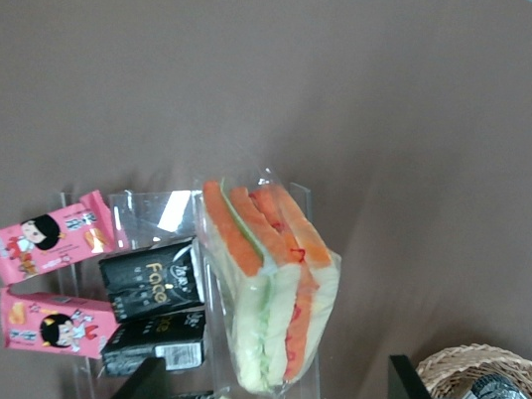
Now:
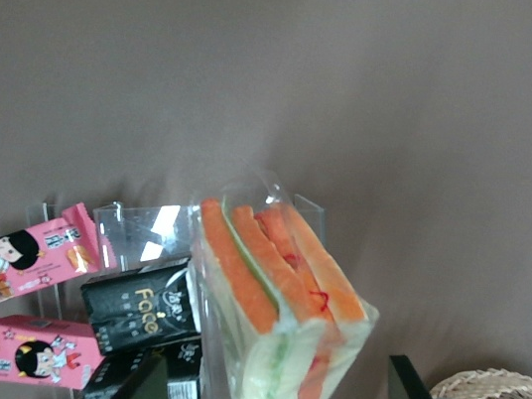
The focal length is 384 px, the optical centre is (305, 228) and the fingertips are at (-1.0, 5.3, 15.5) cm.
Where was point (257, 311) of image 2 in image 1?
[247, 261]
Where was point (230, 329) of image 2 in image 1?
[226, 281]
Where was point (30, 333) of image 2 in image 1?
[53, 308]
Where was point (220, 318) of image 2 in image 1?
[219, 276]
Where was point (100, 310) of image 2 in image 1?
[116, 282]
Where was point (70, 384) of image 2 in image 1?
[88, 353]
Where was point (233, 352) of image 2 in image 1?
[229, 303]
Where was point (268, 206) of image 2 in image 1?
[260, 187]
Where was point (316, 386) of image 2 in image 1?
[301, 337]
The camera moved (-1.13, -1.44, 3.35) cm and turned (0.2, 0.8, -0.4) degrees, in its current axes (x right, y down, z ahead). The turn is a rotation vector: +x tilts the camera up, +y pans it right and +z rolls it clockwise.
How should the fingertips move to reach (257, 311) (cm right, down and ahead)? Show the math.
Match in image 1: (247, 261)
Lens distortion: small
With the camera's turn undone = (247, 261) rotated by (-0.2, -0.8, 0.4) degrees = (241, 262)
Disparity in y = 262 - 311 = -49 px
Pixels from centre = 262 - 228 = 34 px
Depth = (focal length × move down - pixels from centre × move ahead) / disparity = (384 × (-1.44) - 34 × 3.35) / (-49) = (-552.96 - 113.9) / (-49) = -666.86 / (-49) = 13.6 cm
Right of the camera = (x - centre x) × depth / focal length = (257 - 305) × 13.6 / 384 = -1.7 cm
Down from the camera = (y - centre y) × depth / focal length = (311 - 228) × 13.6 / 384 = 2.9 cm
From the fingertips = (right, down, depth) - fingertips = (-1.7, 2.9, 13.6) - (-1.0, 5.3, 15.5) = (-0.7, -2.4, -1.9) cm
Between the fingers? no
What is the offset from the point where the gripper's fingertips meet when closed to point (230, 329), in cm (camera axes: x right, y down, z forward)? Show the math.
Match in image 1: (226, 281)
Lens distortion: small
With the camera's turn undone = (226, 281) rotated by (-0.2, -0.8, 0.4) degrees = (220, 282)
Disparity in y = 282 - 329 = -47 px
Pixels from centre = 282 - 228 = 54 px
Depth = (focal length × move down - pixels from centre × move ahead) / disparity = (384 × (-1.44) - 54 × 3.35) / (-47) = (-552.96 - 180.9) / (-47) = -733.86 / (-47) = 15.6 cm
Right of the camera = (x - centre x) × depth / focal length = (230 - 305) × 15.6 / 384 = -3.0 cm
Down from the camera = (y - centre y) × depth / focal length = (329 - 228) × 15.6 / 384 = 4.1 cm
From the fingertips = (right, down, depth) - fingertips = (-3.0, 4.1, 15.6) - (-1.0, 5.3, 15.5) = (-2.0, -1.2, 0.1) cm
Between the fingers? maybe
